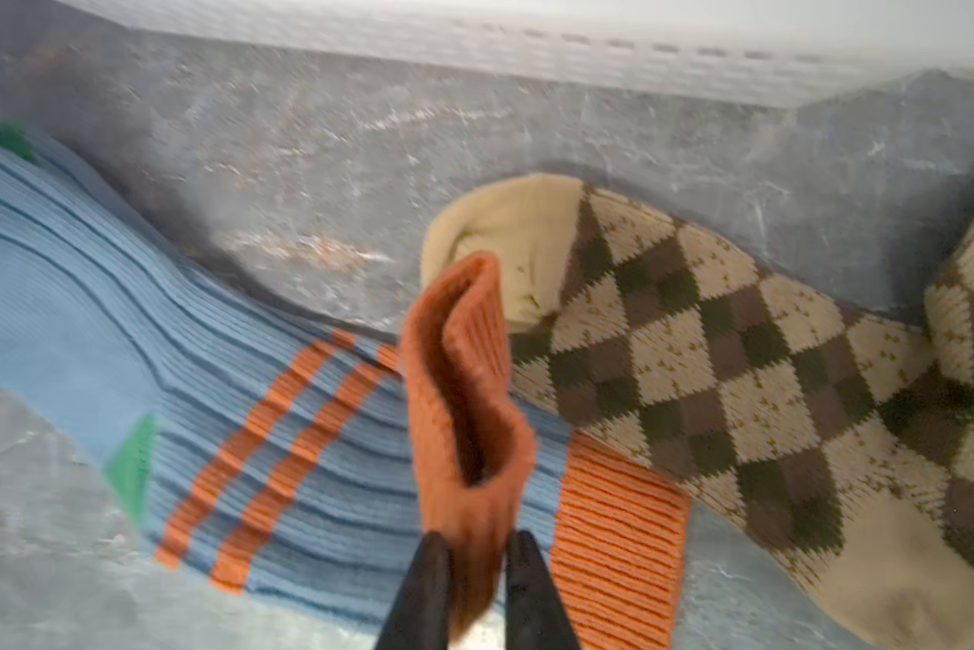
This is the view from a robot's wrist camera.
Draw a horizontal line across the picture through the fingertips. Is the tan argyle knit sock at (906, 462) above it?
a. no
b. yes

b. yes

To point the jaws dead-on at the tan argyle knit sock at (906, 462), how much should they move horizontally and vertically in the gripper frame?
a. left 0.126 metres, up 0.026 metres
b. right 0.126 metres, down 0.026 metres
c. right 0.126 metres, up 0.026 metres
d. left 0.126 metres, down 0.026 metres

b. right 0.126 metres, down 0.026 metres

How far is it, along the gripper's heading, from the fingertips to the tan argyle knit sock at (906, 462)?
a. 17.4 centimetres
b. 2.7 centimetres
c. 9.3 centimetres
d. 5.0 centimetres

d. 5.0 centimetres

